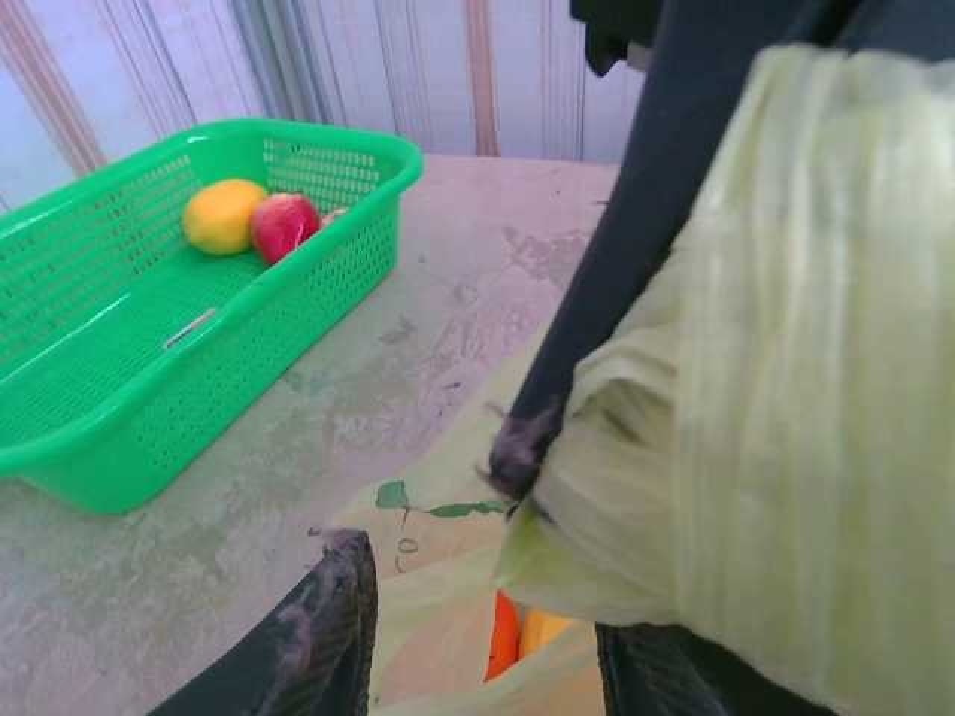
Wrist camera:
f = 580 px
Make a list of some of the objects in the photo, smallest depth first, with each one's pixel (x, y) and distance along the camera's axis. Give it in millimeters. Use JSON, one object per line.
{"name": "green plastic basket", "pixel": [126, 349], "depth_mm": 456}
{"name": "red apple", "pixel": [281, 223], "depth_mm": 500}
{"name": "striped curtain", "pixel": [85, 85], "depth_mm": 508}
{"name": "yellow fruit", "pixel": [217, 220], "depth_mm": 512}

